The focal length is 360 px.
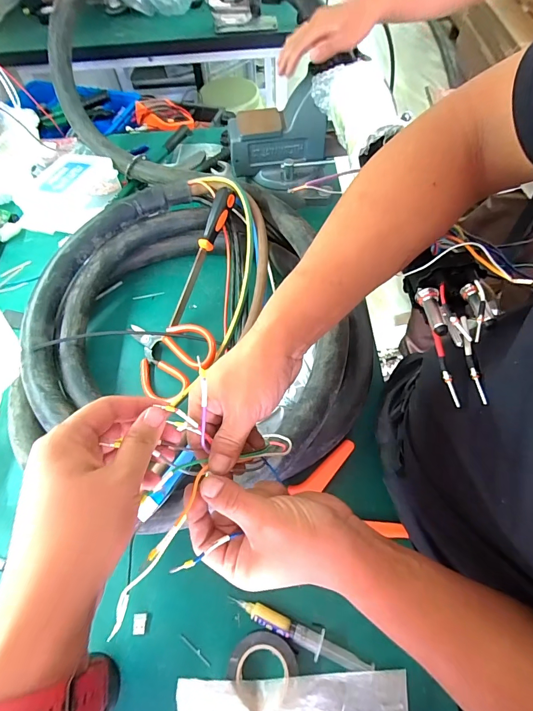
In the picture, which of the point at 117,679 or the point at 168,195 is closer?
the point at 117,679

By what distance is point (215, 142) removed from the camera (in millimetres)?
855

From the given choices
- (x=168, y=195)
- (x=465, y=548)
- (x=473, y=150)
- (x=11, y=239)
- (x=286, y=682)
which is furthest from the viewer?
(x=11, y=239)

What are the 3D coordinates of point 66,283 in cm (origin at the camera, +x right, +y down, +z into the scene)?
(-30.7, -11.0, 55.1)

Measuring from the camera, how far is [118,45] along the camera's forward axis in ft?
3.828

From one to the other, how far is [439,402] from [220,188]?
1.561 ft

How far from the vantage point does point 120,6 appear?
1265mm

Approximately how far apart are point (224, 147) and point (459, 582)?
2.871ft

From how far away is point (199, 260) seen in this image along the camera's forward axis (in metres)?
0.592

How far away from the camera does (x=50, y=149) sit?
2.651 feet

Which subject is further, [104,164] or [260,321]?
[104,164]

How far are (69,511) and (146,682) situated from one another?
0.323m

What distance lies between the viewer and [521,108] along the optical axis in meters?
0.224

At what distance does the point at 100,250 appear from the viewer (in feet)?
1.901

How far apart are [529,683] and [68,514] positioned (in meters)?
0.283

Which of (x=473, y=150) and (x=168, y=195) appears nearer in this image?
(x=473, y=150)

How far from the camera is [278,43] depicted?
3.831ft

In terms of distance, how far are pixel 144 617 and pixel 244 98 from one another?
225.5 centimetres

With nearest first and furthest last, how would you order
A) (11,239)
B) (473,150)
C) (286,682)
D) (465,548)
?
1. (473,150)
2. (465,548)
3. (286,682)
4. (11,239)

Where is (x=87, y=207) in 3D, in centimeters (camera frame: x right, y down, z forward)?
(-36.1, -29.9, 72.4)

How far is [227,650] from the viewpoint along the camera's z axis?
38.7 centimetres

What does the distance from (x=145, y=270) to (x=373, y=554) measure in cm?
57.9

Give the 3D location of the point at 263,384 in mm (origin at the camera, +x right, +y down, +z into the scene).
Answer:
(-2, 22, 277)
